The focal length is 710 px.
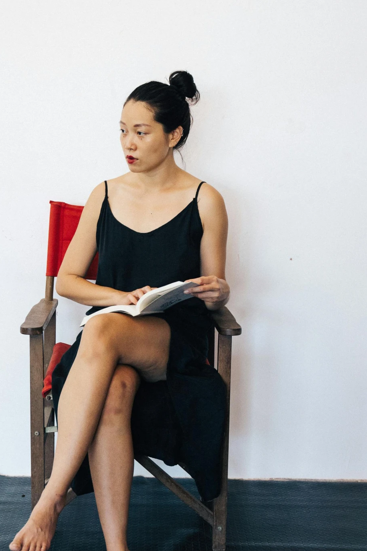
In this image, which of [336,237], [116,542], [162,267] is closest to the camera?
[116,542]

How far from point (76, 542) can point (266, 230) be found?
1.20 m

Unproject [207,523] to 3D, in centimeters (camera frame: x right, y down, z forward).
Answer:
(7, 78, 223)

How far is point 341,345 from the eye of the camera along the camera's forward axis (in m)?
2.58

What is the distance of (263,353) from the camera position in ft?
8.45

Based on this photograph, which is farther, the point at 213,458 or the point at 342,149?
the point at 342,149

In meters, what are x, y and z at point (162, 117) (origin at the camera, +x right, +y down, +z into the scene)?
(-0.06, -0.46, 2.07)

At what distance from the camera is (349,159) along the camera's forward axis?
248 centimetres

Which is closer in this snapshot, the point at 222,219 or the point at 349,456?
the point at 222,219

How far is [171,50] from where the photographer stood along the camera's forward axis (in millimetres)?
2381

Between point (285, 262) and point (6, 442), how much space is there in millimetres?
1199

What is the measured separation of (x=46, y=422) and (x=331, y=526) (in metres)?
0.95

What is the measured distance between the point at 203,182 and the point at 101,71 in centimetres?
54

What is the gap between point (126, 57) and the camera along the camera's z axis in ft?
7.79

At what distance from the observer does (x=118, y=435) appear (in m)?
1.84

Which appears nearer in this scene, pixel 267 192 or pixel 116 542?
pixel 116 542

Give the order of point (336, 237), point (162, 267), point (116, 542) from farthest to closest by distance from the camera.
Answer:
point (336, 237) > point (162, 267) > point (116, 542)

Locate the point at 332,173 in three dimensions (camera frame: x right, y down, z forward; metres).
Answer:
(0.51, -0.35, 2.48)

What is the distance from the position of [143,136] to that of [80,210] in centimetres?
39

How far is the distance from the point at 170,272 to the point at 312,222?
64 centimetres

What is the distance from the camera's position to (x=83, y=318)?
2534mm

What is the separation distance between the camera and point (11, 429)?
2543mm

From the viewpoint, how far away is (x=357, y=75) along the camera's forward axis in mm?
2435
